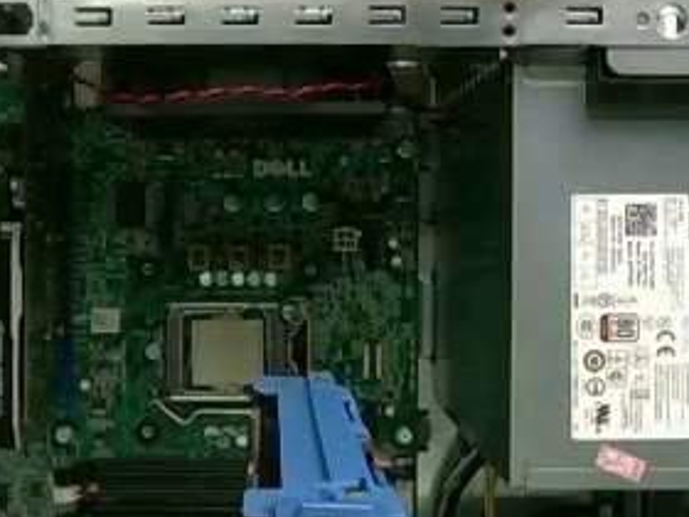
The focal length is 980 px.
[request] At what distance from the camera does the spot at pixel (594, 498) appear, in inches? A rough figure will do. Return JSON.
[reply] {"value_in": 19}
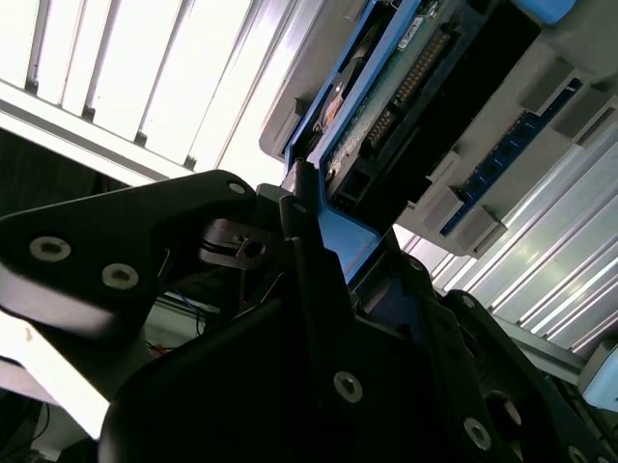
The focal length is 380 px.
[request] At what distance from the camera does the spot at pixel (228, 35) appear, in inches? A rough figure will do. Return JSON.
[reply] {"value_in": 10}
